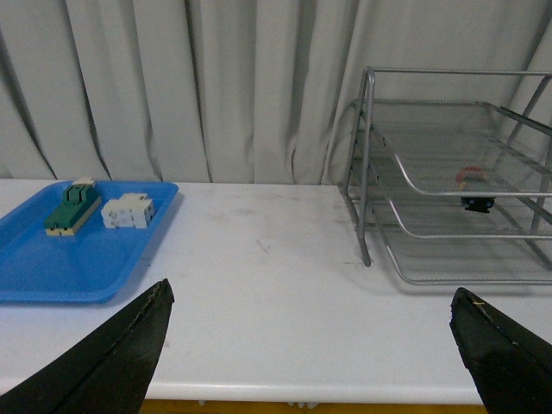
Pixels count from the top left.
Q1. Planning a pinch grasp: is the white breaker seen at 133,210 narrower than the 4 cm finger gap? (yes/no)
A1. No.

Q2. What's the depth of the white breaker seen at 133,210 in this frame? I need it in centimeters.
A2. Maybe 57.9 cm.

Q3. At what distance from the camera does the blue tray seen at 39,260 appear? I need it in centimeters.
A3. About 51.9 cm from the camera.

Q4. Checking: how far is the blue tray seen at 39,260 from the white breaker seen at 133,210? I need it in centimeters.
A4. That's roughly 15.4 cm.

